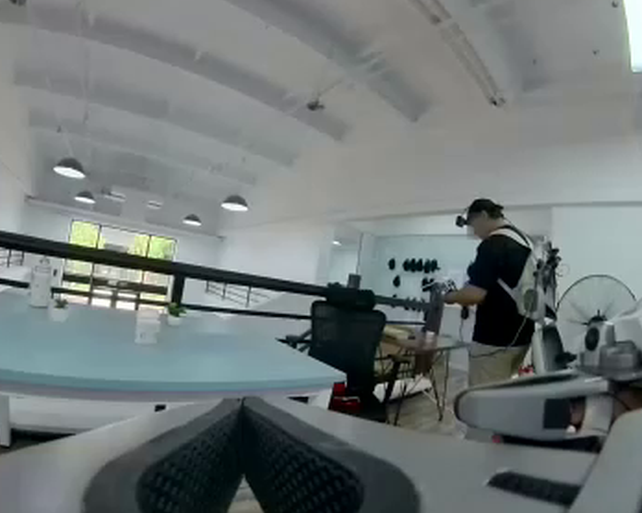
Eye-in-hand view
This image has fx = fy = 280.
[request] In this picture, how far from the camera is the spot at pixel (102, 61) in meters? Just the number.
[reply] 2.76
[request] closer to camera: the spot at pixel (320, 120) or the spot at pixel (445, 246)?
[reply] spot at pixel (320, 120)
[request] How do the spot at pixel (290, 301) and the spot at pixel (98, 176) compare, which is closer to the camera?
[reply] spot at pixel (290, 301)
